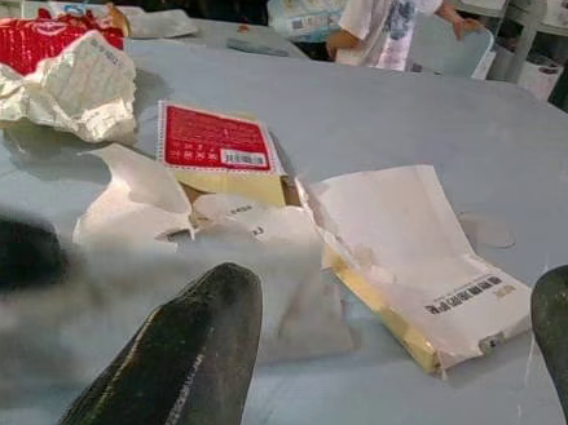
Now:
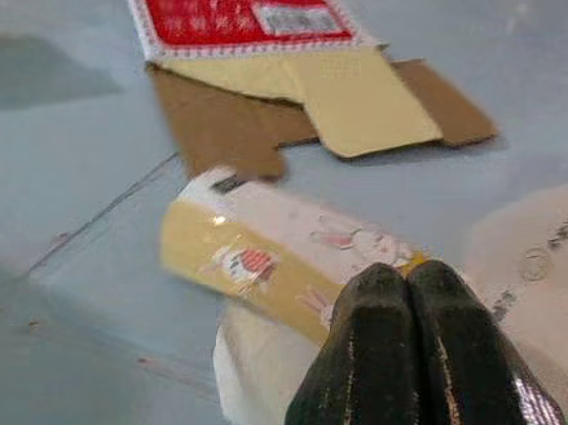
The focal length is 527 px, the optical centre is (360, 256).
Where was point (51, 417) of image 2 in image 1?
[144, 293]
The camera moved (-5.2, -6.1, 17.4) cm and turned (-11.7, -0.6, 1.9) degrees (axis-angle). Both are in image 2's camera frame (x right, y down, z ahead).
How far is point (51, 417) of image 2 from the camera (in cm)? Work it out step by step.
Same point in image 1: (144, 293)
Lens distortion: small
Without the rotation = (144, 293) rotated by (11.7, 0.6, -1.9) degrees = (149, 192)
Disparity in y = 192 − 417 = -225 px
Pixels from centre = 192 − 256 = -64 px
Depth = (focal length × move down − pixels from centre × move ahead) / disparity = (527 × (-6.1) − (-64) × 17.4) / (-225) = (-3214.7 − (-1113.6)) / (-225) = -2101.1 / (-225) = 9.3 cm
